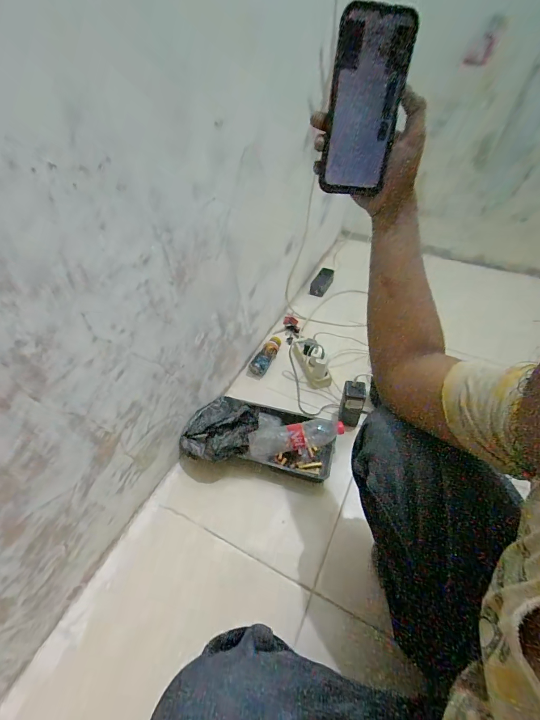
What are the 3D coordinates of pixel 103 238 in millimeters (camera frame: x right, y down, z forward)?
(-227, -165, 443)

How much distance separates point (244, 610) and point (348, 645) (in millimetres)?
198

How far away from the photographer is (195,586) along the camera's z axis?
655mm

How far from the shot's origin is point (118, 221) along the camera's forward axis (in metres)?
0.456

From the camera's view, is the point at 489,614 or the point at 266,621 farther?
the point at 266,621

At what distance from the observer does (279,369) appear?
1.030 m

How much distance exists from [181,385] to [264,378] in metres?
0.308

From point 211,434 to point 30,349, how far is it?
1.445ft

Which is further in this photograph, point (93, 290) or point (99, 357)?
point (99, 357)

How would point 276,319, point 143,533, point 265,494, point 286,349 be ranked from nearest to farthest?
point 143,533 → point 265,494 → point 286,349 → point 276,319

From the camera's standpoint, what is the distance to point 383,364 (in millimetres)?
431

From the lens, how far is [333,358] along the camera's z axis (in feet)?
3.537

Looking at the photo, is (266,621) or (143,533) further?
(143,533)

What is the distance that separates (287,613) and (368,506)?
348mm

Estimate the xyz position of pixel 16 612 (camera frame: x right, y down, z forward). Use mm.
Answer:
(-397, 395, 511)

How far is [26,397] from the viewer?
1.360 ft

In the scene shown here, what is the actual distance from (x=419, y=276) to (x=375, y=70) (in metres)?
0.231

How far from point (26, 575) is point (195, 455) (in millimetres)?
343

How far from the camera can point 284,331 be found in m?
1.141

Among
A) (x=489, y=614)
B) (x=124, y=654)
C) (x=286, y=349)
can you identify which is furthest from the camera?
(x=286, y=349)

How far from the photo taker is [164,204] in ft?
1.849

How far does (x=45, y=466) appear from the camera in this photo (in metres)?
0.482

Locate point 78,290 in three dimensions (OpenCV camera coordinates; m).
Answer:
(-0.254, -0.092, 0.432)
